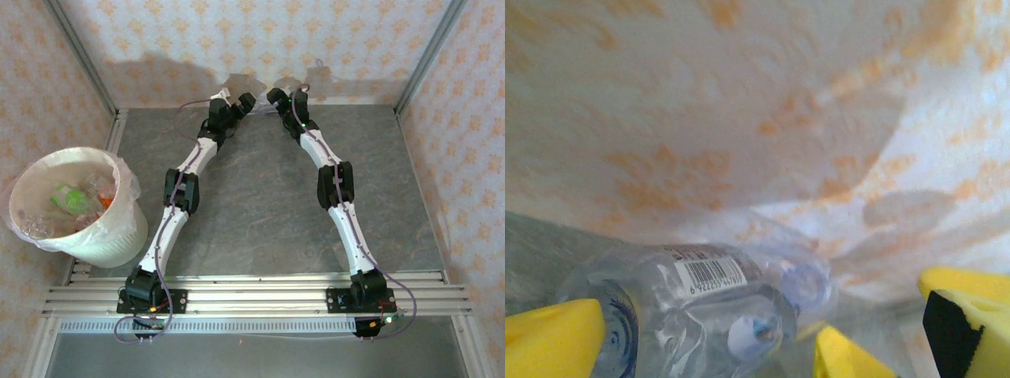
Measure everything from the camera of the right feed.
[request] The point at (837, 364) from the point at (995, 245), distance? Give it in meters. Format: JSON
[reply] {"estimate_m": 0.241}
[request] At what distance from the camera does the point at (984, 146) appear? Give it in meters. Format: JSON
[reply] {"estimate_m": 0.158}
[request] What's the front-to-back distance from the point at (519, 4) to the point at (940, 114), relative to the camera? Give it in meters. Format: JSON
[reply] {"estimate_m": 0.061}
